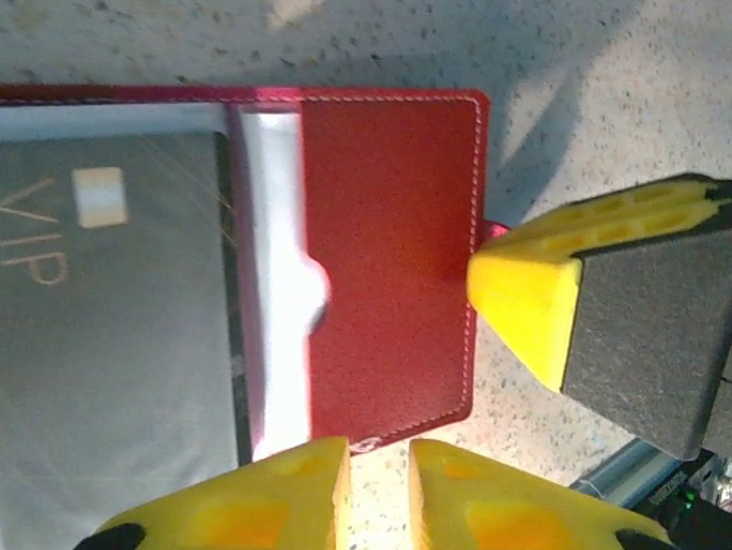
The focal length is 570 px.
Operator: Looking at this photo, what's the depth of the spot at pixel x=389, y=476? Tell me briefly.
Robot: Somewhere near 20.0 centimetres.
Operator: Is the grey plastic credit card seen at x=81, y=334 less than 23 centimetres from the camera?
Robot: yes
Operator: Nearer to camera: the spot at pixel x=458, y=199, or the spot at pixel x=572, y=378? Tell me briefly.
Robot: The spot at pixel x=572, y=378 is in front.
